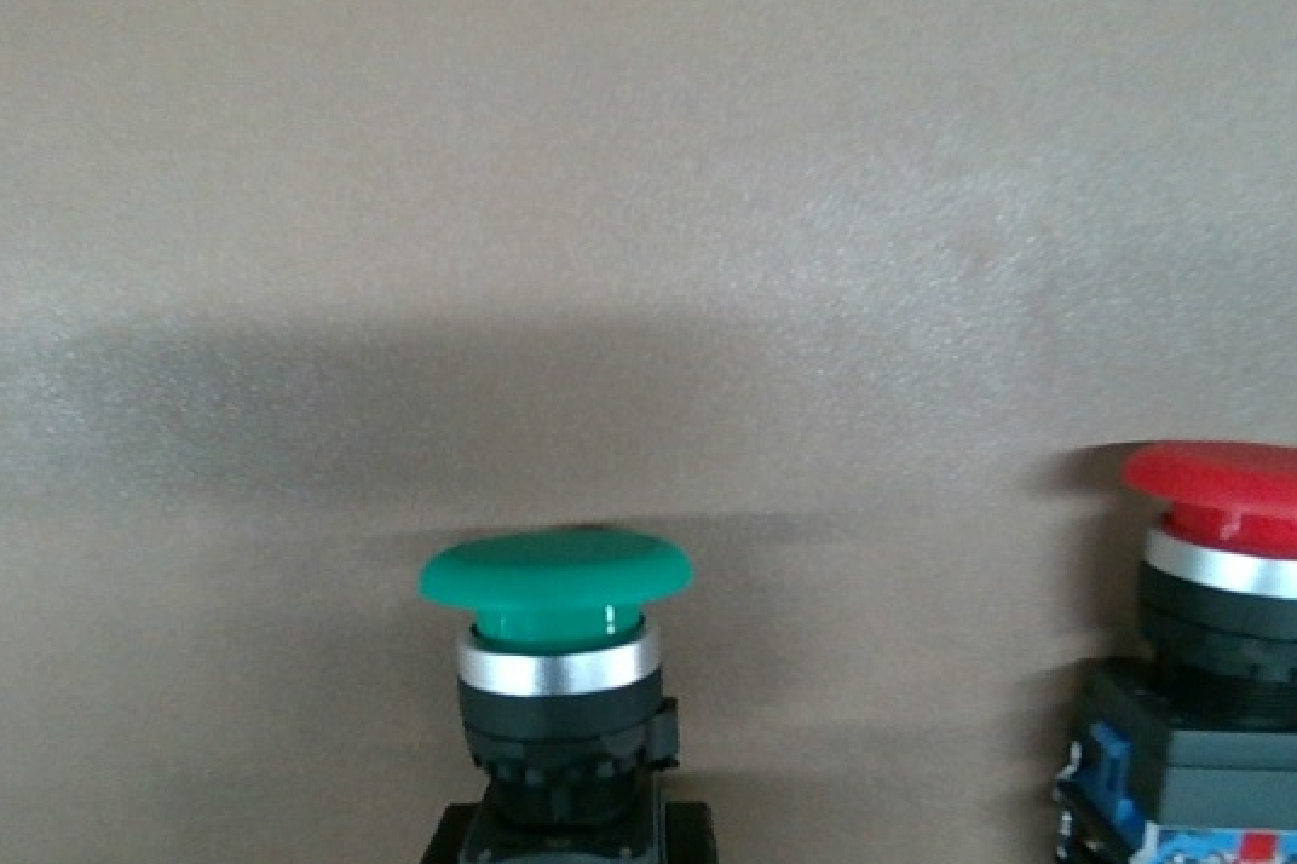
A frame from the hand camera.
Reading the objects left to right like words in a sentence, does the red-capped button seen at column 1242, row 497 come after or before the green-capped button seen at column 548, row 589?
a: after
b: before
Answer: a: after
Packing a shelf left to right in the order shown in the photo, does the red-capped button seen at column 1242, row 497 go in before or after the green-capped button seen at column 548, row 589?
a: after
b: before
Answer: a: after
